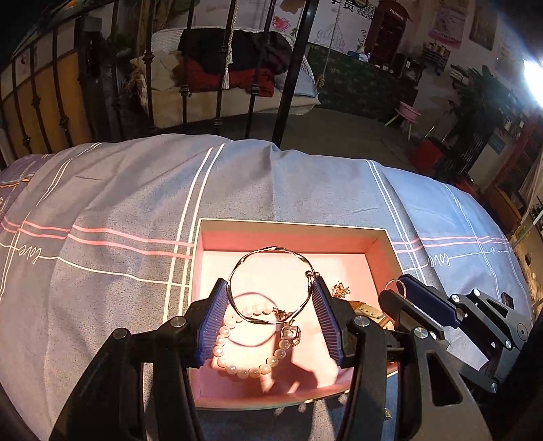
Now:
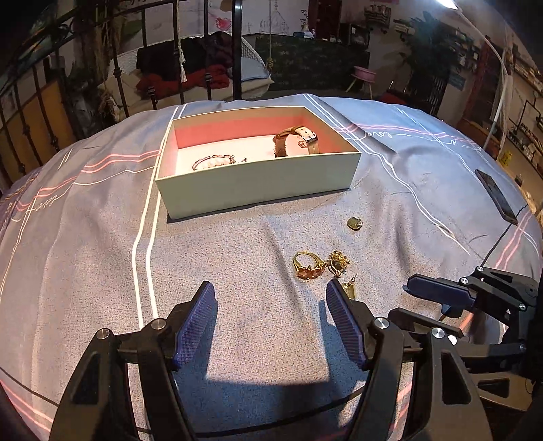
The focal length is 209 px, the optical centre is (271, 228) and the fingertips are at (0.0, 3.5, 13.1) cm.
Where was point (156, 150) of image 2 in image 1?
[171, 241]
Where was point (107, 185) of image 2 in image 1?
[102, 290]
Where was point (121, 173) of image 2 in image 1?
[119, 276]
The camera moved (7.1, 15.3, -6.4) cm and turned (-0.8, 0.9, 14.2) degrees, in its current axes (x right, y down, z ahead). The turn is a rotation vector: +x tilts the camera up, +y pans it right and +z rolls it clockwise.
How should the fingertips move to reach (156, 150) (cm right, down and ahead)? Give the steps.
In image 1: (171, 241)
Lens distortion: too large to triangulate
Depth ≈ 26.5 cm
Right of the camera ≈ -17.3 cm
Down from the camera ≈ -11.8 cm
From the fingertips = (right, down, depth) - fingertips = (-17.3, -11.8, 26.5) - (0.0, 3.5, 13.1) = (-17.3, -15.3, 13.4) cm
Would closing now pinch that exact spot? no
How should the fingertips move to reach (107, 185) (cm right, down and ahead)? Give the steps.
In image 1: (102, 290)
Lens distortion: too large to triangulate
Depth ≈ 20.5 cm
Right of the camera ≈ -21.2 cm
Down from the camera ≈ -5.7 cm
From the fingertips = (right, down, depth) - fingertips = (-21.2, -5.7, 20.5) - (0.0, 3.5, 13.1) = (-21.2, -9.2, 7.4) cm
Would closing now pinch that exact spot? no
